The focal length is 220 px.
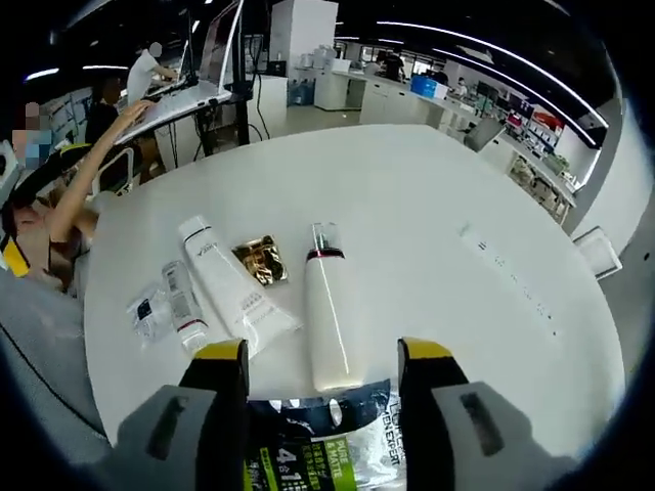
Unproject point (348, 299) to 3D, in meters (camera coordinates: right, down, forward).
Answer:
(0.020, 0.046, 0.180)

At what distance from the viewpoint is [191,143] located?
4.624 feet

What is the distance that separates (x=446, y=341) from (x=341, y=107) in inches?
150.92

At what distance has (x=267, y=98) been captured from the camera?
1.560 m

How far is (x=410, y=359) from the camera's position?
81 mm

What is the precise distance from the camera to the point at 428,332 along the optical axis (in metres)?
0.196

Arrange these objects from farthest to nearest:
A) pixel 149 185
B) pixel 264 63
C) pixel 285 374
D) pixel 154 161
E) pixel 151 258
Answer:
pixel 264 63 > pixel 154 161 > pixel 149 185 > pixel 151 258 > pixel 285 374

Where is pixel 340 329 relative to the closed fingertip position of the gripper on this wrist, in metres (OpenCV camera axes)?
(0.000, 0.010, 0.030)

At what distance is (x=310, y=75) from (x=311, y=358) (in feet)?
13.626

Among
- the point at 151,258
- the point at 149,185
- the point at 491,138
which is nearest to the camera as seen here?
the point at 151,258

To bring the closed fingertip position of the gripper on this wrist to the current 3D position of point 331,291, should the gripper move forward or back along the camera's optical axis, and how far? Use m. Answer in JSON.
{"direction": "forward", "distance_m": 0.052}

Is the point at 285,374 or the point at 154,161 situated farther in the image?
the point at 154,161

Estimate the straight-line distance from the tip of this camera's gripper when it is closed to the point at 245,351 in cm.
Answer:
6.2

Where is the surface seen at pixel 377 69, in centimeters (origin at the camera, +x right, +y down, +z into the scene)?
(104.3, -354.5, 317.0)

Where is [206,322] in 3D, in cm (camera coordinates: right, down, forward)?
(-10.8, 7.1, 16.6)

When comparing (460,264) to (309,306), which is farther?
(460,264)

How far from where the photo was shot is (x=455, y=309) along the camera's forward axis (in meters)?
0.216

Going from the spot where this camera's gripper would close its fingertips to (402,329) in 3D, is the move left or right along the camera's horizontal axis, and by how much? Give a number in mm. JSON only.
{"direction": "right", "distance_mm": 68}

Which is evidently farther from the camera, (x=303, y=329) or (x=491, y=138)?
(x=491, y=138)

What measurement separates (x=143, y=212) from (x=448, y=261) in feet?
1.623

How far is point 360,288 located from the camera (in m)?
0.227

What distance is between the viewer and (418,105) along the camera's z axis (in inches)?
74.69

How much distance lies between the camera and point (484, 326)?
199 millimetres

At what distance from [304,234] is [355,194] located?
4.79 inches

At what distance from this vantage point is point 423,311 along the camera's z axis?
0.213 meters

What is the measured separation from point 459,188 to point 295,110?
134.11 inches

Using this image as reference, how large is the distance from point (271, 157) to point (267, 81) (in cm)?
165.6
